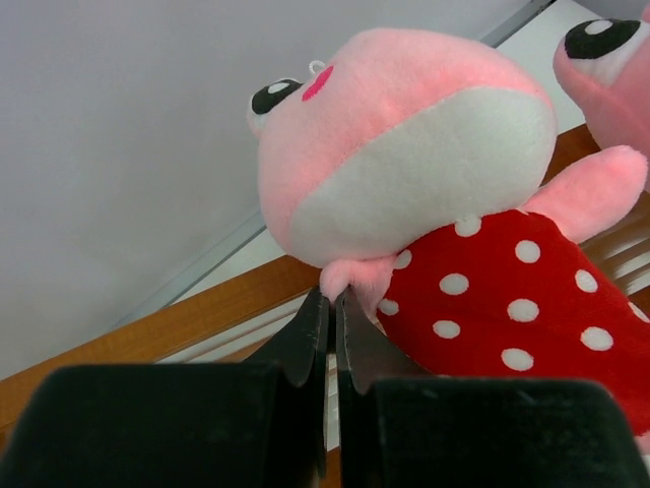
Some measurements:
Input: Please compare the spot at (237, 156) and the spot at (429, 176) and say which is nearer to the camera.
Output: the spot at (429, 176)
Input: Measure the straight-line distance from the spot at (363, 367) to the spot at (237, 156). Roughly is fine.
Output: approximately 0.38 m
Input: Looking at this photo, what's the depth of the spot at (66, 130)? Roughly is fine.
Output: approximately 0.27 m
Input: Of the spot at (268, 44) and the spot at (363, 367), which one is farther from the camera?
Output: the spot at (268, 44)
Input: What depth does the camera see the spot at (587, 183) at? Roughly is fine.
Output: approximately 0.13 m
Input: What distance is the spot at (236, 328) from the camera at? Roughly is fine.
Output: approximately 0.18 m
Input: How distant is the spot at (66, 130) from the spot at (236, 328)? Roughly is fine.
Output: approximately 0.20 m
